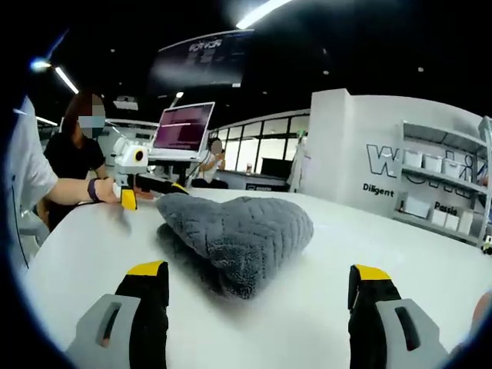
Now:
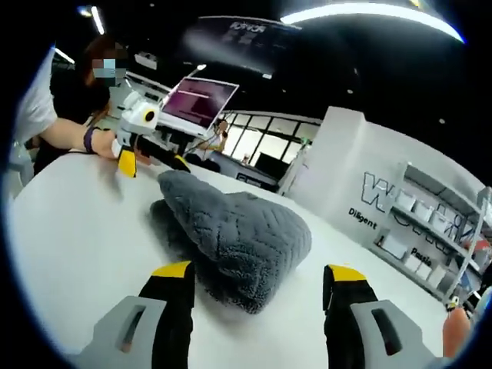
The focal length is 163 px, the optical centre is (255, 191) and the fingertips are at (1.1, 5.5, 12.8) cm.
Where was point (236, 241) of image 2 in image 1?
[220, 236]
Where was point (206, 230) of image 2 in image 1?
[196, 233]
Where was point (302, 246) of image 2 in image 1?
[297, 229]
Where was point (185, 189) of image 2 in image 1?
[177, 206]
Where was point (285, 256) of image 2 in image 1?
[274, 240]
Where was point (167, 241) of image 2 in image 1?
[174, 253]
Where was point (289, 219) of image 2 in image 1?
[278, 208]
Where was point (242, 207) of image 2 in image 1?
[229, 208]
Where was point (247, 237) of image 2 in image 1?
[231, 230]
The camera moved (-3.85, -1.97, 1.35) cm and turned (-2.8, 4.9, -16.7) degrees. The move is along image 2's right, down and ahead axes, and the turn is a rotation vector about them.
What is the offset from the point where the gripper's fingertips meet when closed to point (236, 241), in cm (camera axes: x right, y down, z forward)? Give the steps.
Match in image 1: (220, 236)
Lens distortion: small
Corrected for the turn = (220, 236) rotated by (2.8, -4.9, 16.7) degrees = (195, 215)
Parallax in x = 195 − 236 = -41 px
Pixels from centre = 195 − 255 = -60 px
Depth = (focal length × move right − pixels from centre × move ahead) ÷ parallax = (163 × (-3.85) − (-60) × 1.35) ÷ (-41) = (-627.55 − (-81)) ÷ (-41) = -546.55 ÷ (-41) = 13.3 cm
Right of the camera ≈ -1.6 cm
Down from the camera ≈ 4.3 cm
From the fingertips = (right, down, depth) − fingertips = (-1.6, 4.3, 13.3) − (1.1, 5.5, 12.8) = (-2.7, -1.2, 0.5) cm
Between the fingers? maybe
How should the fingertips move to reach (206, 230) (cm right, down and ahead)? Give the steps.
Match in image 1: (196, 233)
Lens distortion: too large to triangulate
Estimated depth ≈ 13.4 cm
Right of the camera ≈ -4.3 cm
Down from the camera ≈ 3.3 cm
From the fingertips = (right, down, depth) − fingertips = (-4.3, 3.3, 13.4) − (1.1, 5.5, 12.8) = (-5.4, -2.2, 0.6) cm
Between the fingers? no
